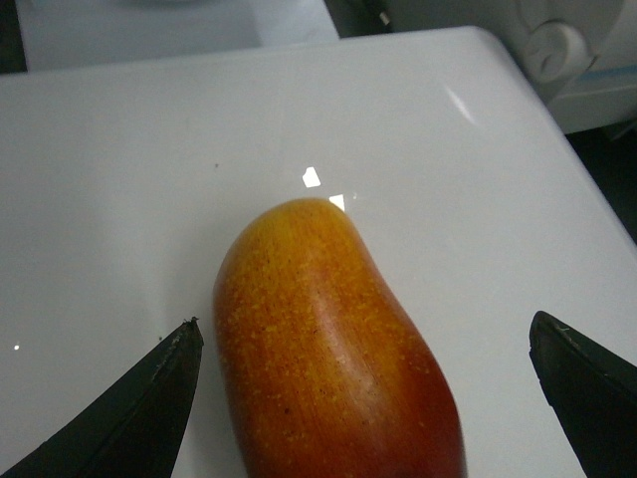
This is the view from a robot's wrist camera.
Question: Find which of the spot at pixel (x=240, y=160) and the spot at pixel (x=312, y=285) lies farther from the camera.
Answer: The spot at pixel (x=240, y=160).

Question: Quick one: depth of the spot at pixel (x=265, y=436)?
Answer: 9.2 centimeters.

Question: So how far away from us is the spot at pixel (x=387, y=419) in this picture?
Answer: 9.3 centimeters.

Question: Is the spot at pixel (x=183, y=301) nearer the camera than the spot at pixel (x=288, y=267), or is it the reverse?
Answer: The spot at pixel (x=288, y=267).

Question: What's the range from the camera to the spot at pixel (x=304, y=457)?
Answer: 9.1 centimeters.

Question: Roughly how far is the spot at pixel (x=312, y=285) from the spot at pixel (x=240, y=160) in the actual scene?
Answer: 9.6 centimeters.

